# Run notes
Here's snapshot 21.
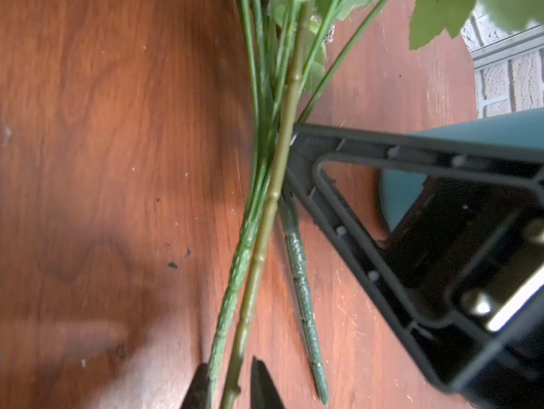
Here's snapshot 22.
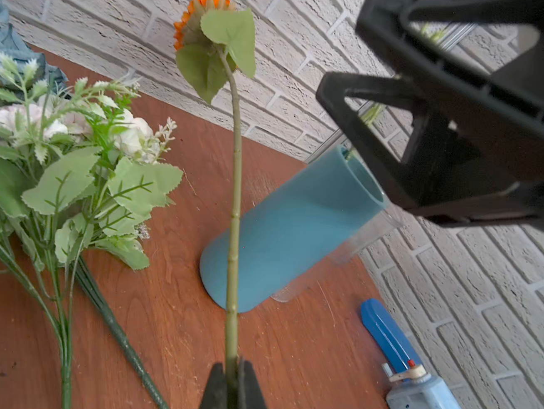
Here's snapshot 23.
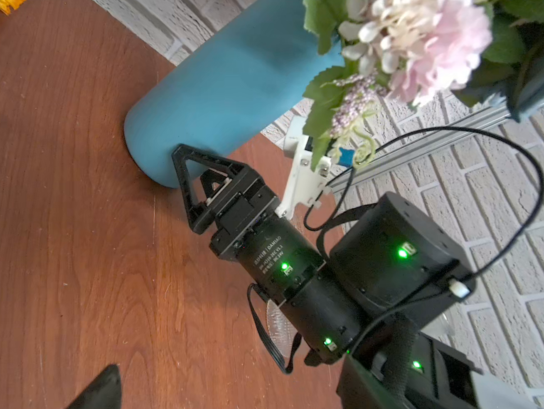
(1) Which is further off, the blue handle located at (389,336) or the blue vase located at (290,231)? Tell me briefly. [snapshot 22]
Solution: It would be the blue handle.
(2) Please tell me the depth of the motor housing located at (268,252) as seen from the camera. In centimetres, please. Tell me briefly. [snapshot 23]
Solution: The camera is 23 cm from the motor housing located at (268,252).
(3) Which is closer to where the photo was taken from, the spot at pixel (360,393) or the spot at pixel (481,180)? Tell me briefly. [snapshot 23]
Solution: Looks like the spot at pixel (360,393).
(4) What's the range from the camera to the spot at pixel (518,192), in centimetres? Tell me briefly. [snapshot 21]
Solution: The camera is 8 cm from the spot at pixel (518,192).
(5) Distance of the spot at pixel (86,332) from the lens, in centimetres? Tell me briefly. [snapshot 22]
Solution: The spot at pixel (86,332) sits about 23 cm away.
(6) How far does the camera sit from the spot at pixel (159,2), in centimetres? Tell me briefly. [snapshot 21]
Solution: Estimated at 12 cm.
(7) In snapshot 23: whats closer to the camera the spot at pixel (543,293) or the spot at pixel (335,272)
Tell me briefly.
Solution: The spot at pixel (335,272).
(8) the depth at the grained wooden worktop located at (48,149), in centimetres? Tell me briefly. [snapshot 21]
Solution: It's 8 cm away.
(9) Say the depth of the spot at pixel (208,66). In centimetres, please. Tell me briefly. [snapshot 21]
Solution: It's about 13 cm away.
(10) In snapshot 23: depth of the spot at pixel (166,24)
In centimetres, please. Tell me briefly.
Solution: I'd estimate 38 cm.
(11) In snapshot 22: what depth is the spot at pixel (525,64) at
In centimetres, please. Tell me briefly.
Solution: The camera is 12 cm from the spot at pixel (525,64).
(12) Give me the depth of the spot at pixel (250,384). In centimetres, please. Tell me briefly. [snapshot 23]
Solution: Its depth is about 32 cm.
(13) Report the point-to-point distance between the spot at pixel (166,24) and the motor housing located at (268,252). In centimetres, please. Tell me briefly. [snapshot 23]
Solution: Approximately 35 cm.
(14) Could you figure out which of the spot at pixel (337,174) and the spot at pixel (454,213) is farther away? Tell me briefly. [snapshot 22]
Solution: The spot at pixel (337,174) is more distant.
